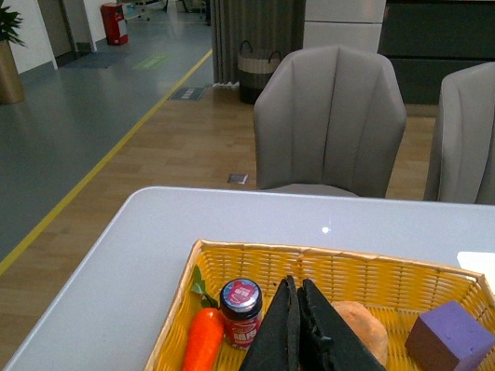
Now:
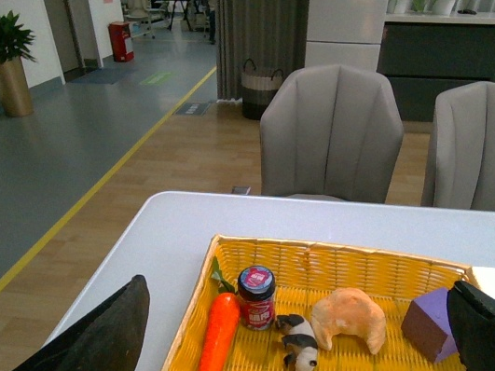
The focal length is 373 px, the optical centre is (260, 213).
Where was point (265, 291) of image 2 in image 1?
[250, 309]
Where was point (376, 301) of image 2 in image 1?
[377, 314]
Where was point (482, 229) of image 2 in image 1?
[492, 226]
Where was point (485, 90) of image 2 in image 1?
[494, 72]
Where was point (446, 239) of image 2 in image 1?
[454, 237]
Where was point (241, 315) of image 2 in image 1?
[226, 333]
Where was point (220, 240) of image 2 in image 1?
[203, 245]
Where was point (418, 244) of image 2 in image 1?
[422, 244]
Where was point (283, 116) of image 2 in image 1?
[278, 102]
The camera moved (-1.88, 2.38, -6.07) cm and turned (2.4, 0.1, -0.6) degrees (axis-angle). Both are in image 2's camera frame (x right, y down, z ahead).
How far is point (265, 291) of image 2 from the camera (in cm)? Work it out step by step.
Match in image 1: (250, 309)
Lens distortion: small
With the camera's turn undone = (250, 309) rotated by (-2.4, -0.1, 0.6) degrees = (248, 326)
Shift in y = 326 - 291 = 35 px
Pixels from centre = 326 - 213 = 113 px
Depth = (focal length * move down - pixels from centre * move ahead) / shift = (373 * 2.38 - 113 * (-6.07)) / 35 = (887.74 - (-685.91)) / 35 = 1573.65 / 35 = 45.0 cm
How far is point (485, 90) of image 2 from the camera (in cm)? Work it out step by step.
Match in image 1: (494, 72)
Lens distortion: small
With the camera's turn undone = (494, 72) rotated by (-2.4, -0.1, 0.6) degrees = (491, 92)
Shift in x = 491 - 485 = 6 px, too small to triangulate
Depth by eye ~ 97.3 cm
